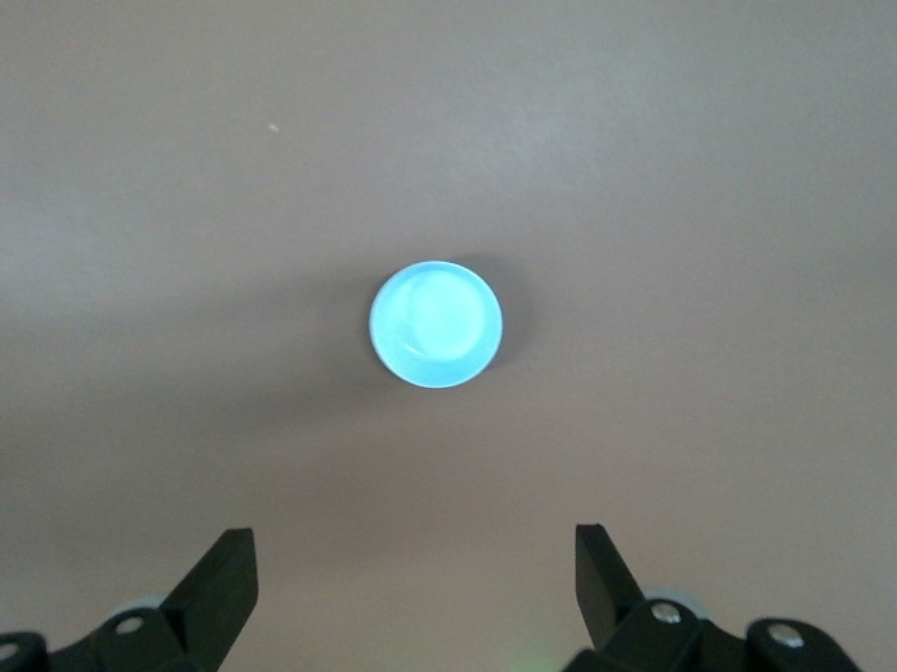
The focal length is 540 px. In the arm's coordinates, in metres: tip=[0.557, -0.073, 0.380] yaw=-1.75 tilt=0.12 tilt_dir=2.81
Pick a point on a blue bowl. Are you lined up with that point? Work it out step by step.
Blue bowl: pixel (435, 311)
Going straight down, the gripper lands at: (443, 309)
Gap right in the picture ≈ -0.009 m
Gap up in the picture ≈ -0.003 m
Picture right, in the arm's axes = (cos(yaw), sin(yaw)) = (cos(-1.75), sin(-1.75)) = (-0.178, -0.984)
Picture up, in the arm's axes = (-sin(yaw), cos(yaw)) = (0.984, -0.178)
Move = gap right × picture right + gap up × picture up = -0.009 × (-0.178, -0.984) + (-0.003) × (0.984, -0.178) = (-0.001, 0.009) m
Goal = tip + move = (0.557, -0.073) + (-0.001, 0.009) = (0.556, -0.064) m
Distance to move = √((-0.001)² + 0.009²) = 0.009 m
Lined up (within 0.02 m)? 0.009 < 0.02, so yes
